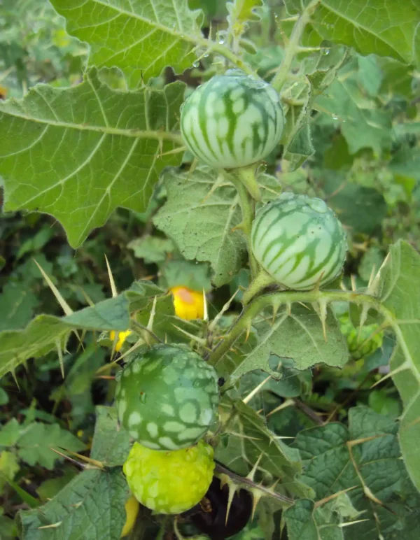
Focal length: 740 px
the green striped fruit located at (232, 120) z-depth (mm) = 187
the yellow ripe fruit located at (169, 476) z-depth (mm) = 212
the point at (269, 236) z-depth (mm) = 193
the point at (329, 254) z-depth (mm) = 192
